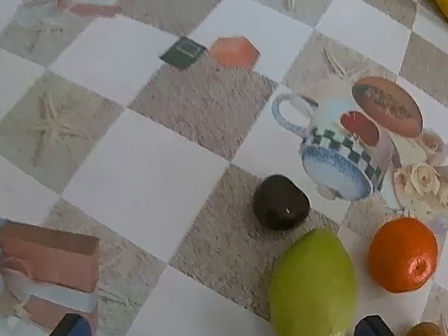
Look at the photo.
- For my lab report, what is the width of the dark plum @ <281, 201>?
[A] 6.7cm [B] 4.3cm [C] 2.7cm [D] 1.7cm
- C
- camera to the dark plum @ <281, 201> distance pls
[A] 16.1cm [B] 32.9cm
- A
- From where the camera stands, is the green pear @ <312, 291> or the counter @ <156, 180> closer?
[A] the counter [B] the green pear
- B
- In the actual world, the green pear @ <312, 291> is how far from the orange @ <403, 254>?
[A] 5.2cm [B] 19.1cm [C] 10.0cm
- A
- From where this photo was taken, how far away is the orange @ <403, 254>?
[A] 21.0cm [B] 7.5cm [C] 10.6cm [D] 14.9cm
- D
